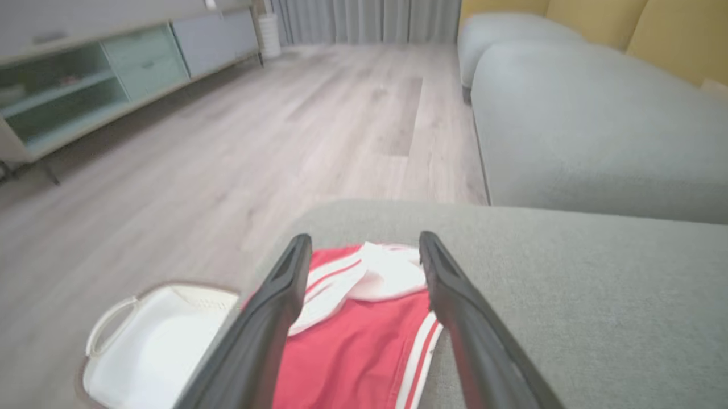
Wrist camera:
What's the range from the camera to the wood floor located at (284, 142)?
Around 54 in.
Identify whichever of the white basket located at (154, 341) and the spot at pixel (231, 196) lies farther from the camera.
The spot at pixel (231, 196).
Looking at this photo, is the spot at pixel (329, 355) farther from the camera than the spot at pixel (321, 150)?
No.
